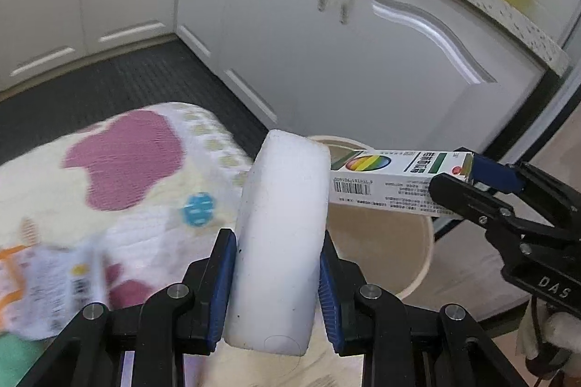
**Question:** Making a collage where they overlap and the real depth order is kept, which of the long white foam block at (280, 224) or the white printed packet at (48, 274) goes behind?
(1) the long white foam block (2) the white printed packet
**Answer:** 2

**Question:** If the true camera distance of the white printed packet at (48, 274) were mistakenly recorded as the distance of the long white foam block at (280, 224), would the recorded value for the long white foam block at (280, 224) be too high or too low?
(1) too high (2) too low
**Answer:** 1

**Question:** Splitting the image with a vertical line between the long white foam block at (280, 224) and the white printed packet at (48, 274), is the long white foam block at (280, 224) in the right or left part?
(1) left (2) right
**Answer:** 2

